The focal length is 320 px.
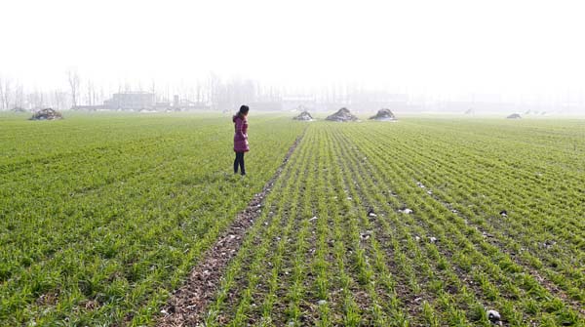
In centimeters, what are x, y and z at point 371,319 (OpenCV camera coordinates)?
(116, 228, 469)

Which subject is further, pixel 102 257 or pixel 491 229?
pixel 491 229

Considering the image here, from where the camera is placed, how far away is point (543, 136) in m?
32.7

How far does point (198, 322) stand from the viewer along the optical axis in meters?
4.61

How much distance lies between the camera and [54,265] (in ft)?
18.8

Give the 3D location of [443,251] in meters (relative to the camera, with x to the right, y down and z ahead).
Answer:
(3.25, 1.89, 6.91)

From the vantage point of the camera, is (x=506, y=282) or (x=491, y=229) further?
(x=491, y=229)

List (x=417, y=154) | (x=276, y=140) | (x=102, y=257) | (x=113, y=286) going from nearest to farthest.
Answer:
(x=113, y=286) < (x=102, y=257) < (x=417, y=154) < (x=276, y=140)

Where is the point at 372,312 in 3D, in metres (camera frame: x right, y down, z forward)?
(1.21, 2.24, 4.82)

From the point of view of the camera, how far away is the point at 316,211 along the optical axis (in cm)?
970

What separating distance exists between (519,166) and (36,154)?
24991mm

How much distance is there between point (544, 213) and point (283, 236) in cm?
754

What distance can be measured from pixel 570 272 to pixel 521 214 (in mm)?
3609

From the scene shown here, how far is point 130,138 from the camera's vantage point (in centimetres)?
2700

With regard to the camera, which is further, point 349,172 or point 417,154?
point 417,154

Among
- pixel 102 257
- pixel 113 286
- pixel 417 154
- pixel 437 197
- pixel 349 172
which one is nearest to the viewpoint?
pixel 113 286

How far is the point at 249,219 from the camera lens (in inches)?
355

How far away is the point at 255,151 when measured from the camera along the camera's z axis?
71.6ft

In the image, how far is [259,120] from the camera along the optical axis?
69125mm

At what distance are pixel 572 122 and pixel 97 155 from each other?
8308 centimetres

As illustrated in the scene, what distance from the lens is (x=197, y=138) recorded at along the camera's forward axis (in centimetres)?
2914

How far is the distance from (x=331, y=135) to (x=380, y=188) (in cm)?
2536

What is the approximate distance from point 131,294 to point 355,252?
169 inches
